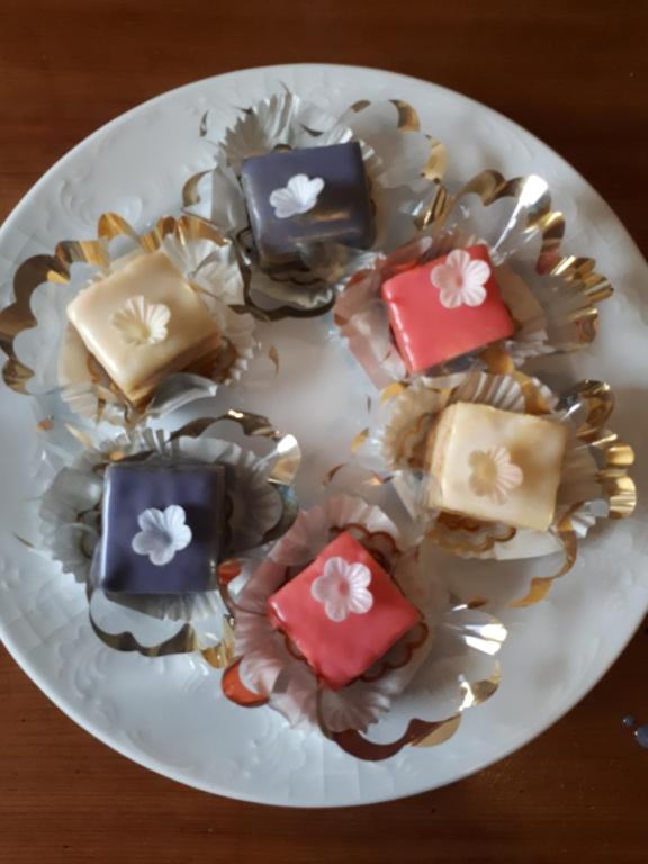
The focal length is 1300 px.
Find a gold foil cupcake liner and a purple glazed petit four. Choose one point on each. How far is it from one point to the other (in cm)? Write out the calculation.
Gold foil cupcake liner: pixel (395, 678), depth ≈ 41.8 cm
Purple glazed petit four: pixel (307, 200), depth ≈ 42.4 cm
Gap in the image plane ≈ 15.8 cm
Depth gap = 42.4 − 41.8 = 0.6 cm
Distance = √(gap in the image plane² + depth gap²) = √(15.8² + 0.6²) = 15.8 cm
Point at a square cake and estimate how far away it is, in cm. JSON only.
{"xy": [342, 612], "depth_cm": 40.6}
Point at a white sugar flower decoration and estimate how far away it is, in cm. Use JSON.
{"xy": [343, 588], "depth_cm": 40.6}
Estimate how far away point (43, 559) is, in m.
0.431
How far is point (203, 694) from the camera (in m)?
0.426
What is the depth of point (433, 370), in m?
0.430
